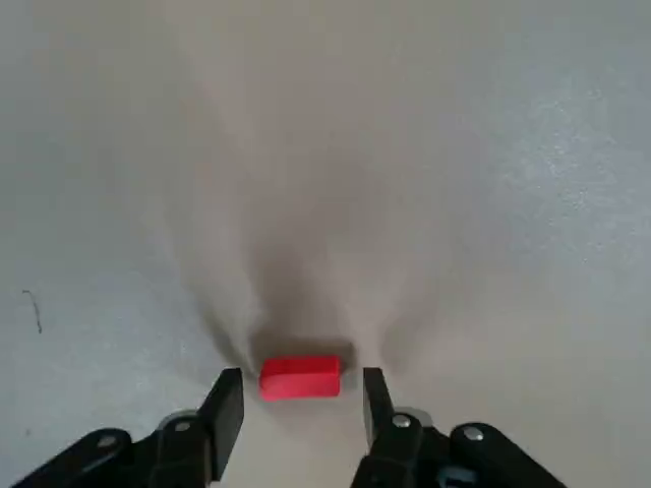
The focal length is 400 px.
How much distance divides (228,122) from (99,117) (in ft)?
0.155

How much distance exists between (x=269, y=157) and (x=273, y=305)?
0.191 feet

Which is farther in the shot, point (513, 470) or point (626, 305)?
point (626, 305)

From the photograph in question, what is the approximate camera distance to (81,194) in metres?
0.149

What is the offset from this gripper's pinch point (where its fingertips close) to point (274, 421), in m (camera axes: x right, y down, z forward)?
(-0.015, 0.023, 0.017)

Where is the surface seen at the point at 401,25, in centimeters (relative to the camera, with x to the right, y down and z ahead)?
(2.5, -7.3, 13.0)

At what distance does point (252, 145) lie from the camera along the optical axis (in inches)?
5.59

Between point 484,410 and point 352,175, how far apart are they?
0.115m

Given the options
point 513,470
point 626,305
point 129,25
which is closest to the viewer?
point 513,470

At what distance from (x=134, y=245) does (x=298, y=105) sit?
83 millimetres

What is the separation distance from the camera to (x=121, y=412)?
17.4 centimetres

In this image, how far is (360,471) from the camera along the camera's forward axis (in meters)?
0.080

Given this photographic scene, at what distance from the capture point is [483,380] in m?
0.164

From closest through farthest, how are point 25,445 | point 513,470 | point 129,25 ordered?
1. point 513,470
2. point 129,25
3. point 25,445

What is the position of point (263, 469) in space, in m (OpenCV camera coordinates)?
(-0.029, 0.103, 0.180)

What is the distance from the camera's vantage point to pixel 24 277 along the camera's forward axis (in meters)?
0.159

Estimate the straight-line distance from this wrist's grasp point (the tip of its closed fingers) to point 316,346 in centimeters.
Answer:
1.6

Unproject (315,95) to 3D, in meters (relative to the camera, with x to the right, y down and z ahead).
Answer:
(-0.004, -0.053, 0.137)

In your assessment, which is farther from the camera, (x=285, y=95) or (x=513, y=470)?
(x=285, y=95)

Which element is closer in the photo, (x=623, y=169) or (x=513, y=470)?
(x=513, y=470)

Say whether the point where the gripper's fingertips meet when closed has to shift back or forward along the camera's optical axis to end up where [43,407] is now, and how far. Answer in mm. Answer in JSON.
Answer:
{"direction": "forward", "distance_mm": 19}

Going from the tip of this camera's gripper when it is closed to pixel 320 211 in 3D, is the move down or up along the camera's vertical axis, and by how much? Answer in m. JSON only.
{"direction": "up", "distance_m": 0.067}

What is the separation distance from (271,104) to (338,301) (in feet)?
0.257

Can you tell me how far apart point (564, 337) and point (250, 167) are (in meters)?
0.141

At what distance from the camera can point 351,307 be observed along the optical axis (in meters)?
0.158

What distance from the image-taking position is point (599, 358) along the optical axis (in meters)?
0.160

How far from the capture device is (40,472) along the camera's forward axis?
90mm
